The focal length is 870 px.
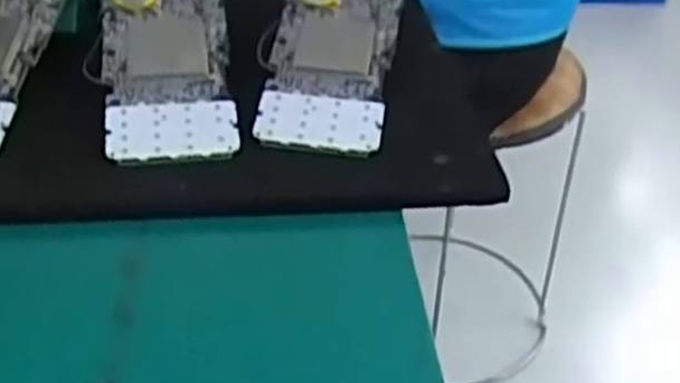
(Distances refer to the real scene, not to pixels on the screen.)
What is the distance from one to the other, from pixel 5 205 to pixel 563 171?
3.389 feet

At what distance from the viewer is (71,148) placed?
0.43m

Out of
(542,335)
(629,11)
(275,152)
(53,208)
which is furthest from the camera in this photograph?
(629,11)

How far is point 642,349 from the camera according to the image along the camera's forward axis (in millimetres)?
1737

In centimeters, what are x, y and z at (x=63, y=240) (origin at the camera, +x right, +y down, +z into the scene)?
(-12.4, 2.2, 38.9)

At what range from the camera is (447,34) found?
984mm

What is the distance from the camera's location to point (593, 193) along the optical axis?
1495mm

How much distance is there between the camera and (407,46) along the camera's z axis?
2.024ft

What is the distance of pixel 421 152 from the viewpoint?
17.56 inches

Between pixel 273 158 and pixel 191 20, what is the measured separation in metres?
0.10

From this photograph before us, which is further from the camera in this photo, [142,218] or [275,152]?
[275,152]

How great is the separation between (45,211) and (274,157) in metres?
0.11

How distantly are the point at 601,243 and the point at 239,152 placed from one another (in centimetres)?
127.4

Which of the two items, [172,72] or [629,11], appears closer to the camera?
[172,72]

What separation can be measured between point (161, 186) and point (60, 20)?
149 mm

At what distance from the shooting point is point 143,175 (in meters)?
0.42

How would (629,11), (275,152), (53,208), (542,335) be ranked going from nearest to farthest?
(53,208), (275,152), (542,335), (629,11)

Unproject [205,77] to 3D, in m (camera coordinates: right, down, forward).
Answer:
(-0.071, -0.060, 0.457)

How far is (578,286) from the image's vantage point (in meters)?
1.55

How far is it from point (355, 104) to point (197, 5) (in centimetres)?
10.9

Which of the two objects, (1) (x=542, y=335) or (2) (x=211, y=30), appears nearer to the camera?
(2) (x=211, y=30)

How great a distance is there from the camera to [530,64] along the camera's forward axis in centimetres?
108.8

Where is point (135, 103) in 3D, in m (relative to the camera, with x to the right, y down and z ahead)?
(-0.104, -0.045, 0.443)
